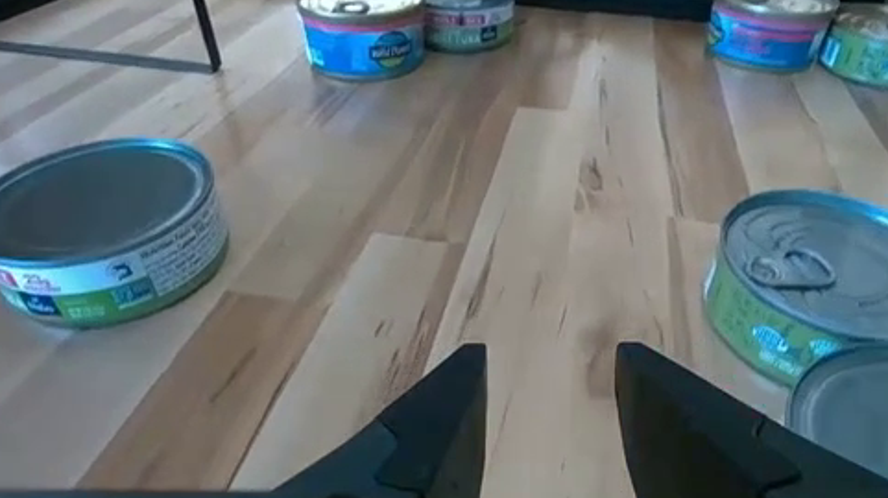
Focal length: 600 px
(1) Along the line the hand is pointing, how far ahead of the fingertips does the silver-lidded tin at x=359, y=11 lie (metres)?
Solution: 0.313 m
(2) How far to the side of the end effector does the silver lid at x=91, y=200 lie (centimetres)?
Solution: left 17.1 cm
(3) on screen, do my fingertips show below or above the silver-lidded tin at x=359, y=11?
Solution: below
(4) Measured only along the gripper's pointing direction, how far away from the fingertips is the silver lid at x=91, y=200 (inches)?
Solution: 5.1 in
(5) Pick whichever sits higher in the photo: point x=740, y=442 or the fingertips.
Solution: the fingertips
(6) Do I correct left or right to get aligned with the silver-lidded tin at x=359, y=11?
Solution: left
